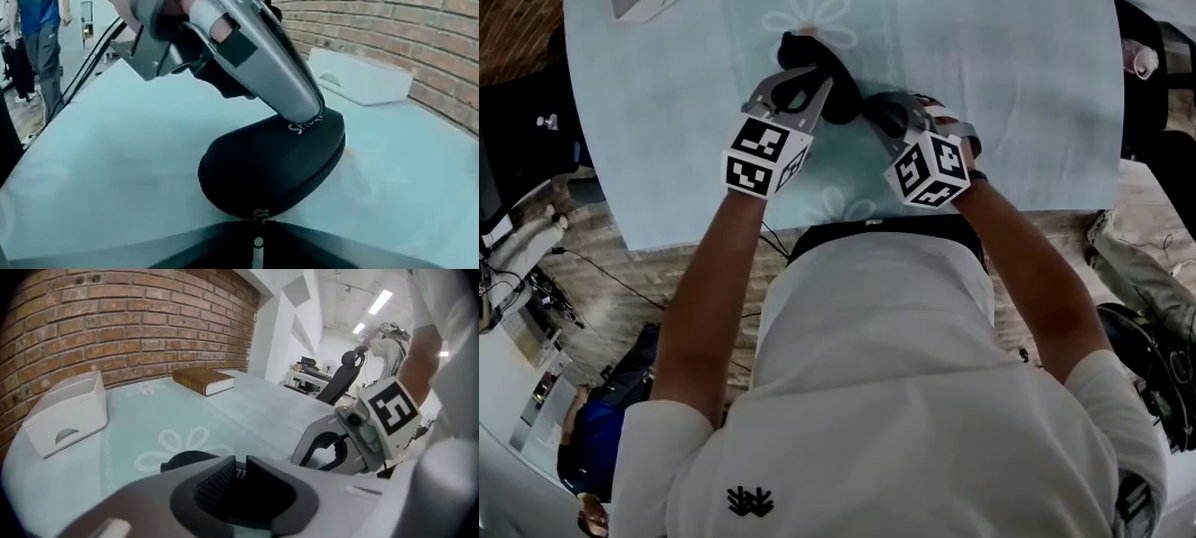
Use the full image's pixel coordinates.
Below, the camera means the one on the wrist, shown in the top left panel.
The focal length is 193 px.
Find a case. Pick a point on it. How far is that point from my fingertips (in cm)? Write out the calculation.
Where the fingertips would meet: pixel (250, 221), depth ≈ 10.7 cm
Case: pixel (266, 168), depth ≈ 11.9 cm
Forward = object depth - fingertip depth = 11.9 - 10.7 = 1.2 cm
Right of the fingertips ≈ 0.9 cm
Down from the fingertips ≈ -2.9 cm
Distance = √(forward² + right² + down²) = √(1.2² + 0.9² + (-2.9)²) = 3.3 cm
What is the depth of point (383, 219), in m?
0.142
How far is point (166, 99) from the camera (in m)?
0.292
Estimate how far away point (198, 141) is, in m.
0.209
